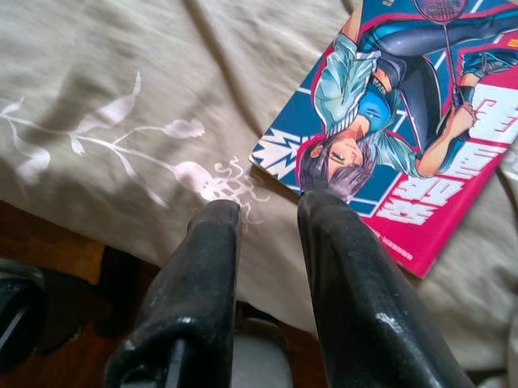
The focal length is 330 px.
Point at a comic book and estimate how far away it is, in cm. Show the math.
Position in the image: (405, 113)
Opposite edges: (328, 45), (498, 162)
Span in pixels = sqrt((498 - 328)**2 + (162 - 45)**2) = 206 px
Actual span ~ 15.2 cm
Distance = focal length * actual span / span in pixels = 330 * 15.2 / 206 = 24.3 cm
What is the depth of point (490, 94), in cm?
23.6
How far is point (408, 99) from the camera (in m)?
0.240
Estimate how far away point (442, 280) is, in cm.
23.9
